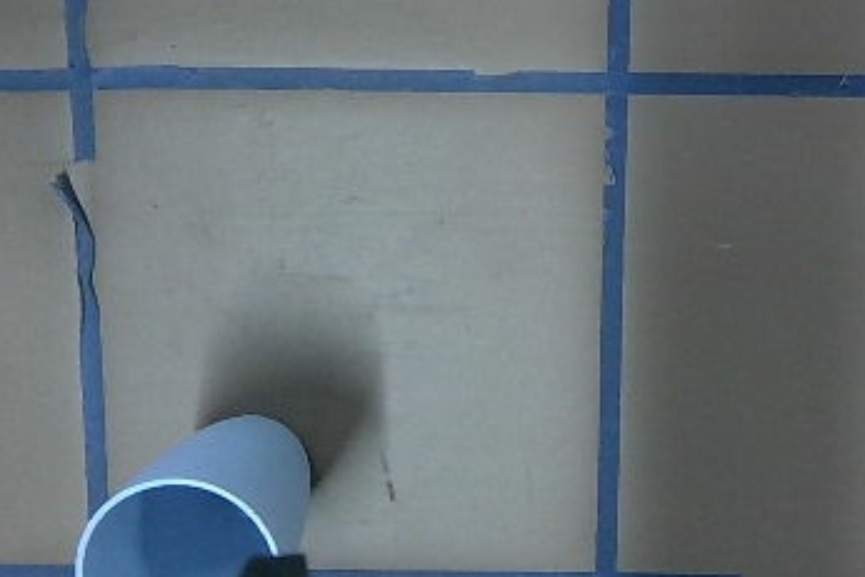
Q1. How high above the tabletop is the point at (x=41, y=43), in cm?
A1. 0.0 cm

